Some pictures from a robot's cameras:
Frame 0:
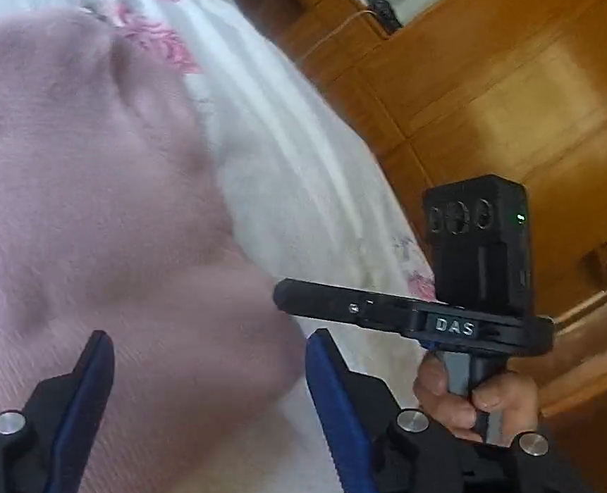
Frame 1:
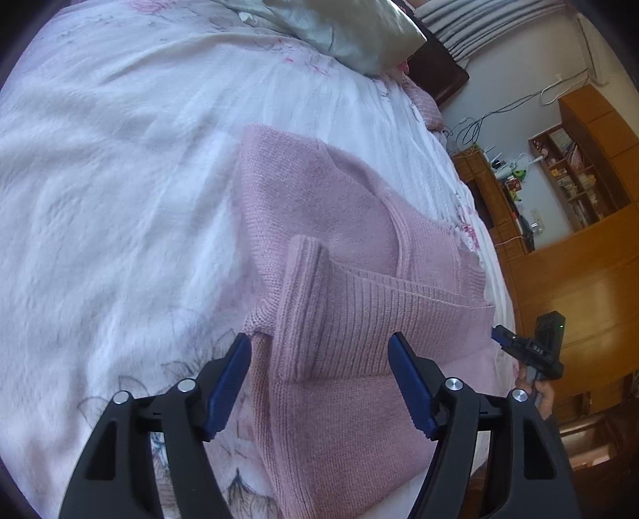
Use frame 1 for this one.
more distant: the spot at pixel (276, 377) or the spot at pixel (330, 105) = spot at pixel (330, 105)
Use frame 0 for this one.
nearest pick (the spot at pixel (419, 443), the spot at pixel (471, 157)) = spot at pixel (419, 443)
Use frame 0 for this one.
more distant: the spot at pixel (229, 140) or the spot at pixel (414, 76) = spot at pixel (414, 76)
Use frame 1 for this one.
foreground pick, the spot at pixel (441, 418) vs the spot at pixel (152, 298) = spot at pixel (441, 418)
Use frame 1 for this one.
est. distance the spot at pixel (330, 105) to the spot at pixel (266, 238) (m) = 0.27
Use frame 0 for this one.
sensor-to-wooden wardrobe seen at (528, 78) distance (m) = 1.38
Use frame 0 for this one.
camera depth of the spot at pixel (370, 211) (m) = 0.61
